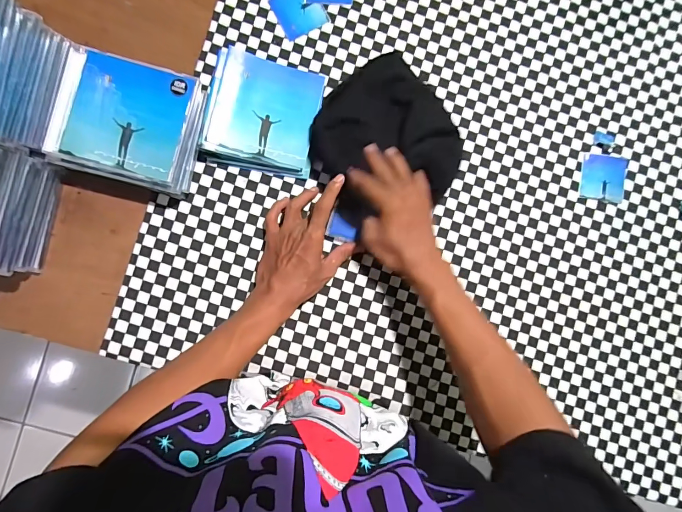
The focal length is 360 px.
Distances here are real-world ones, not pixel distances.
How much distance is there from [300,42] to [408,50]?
0.474ft

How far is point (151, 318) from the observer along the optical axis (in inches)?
17.68

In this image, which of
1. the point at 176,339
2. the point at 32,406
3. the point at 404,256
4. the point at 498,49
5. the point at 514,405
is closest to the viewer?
the point at 514,405

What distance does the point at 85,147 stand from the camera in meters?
0.403

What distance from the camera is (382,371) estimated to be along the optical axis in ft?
1.510

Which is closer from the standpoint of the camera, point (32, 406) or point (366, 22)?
point (366, 22)

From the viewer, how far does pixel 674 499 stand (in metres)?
0.488

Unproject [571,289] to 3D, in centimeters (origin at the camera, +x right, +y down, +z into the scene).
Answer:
(31.1, 4.5, 48.7)

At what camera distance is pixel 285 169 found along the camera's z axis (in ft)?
1.500

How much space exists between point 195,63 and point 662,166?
25.67 inches

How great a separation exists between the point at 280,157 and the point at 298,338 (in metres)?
0.230

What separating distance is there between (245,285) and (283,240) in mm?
82

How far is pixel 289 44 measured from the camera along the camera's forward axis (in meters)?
0.476

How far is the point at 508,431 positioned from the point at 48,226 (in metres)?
0.554

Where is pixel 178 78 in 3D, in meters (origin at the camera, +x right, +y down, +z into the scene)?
(-0.185, -0.202, 0.411)

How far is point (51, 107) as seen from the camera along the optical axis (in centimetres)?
40.1

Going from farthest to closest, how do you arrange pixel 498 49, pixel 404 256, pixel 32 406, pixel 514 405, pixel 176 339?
1. pixel 32 406
2. pixel 498 49
3. pixel 176 339
4. pixel 404 256
5. pixel 514 405

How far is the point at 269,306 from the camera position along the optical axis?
1.310 feet

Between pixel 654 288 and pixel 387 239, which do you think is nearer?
pixel 387 239

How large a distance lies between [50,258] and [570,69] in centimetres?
73.1

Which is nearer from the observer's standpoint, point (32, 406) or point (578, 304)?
point (578, 304)

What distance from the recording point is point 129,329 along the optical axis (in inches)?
17.59

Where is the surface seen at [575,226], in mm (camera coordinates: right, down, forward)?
(321, -40, 492)
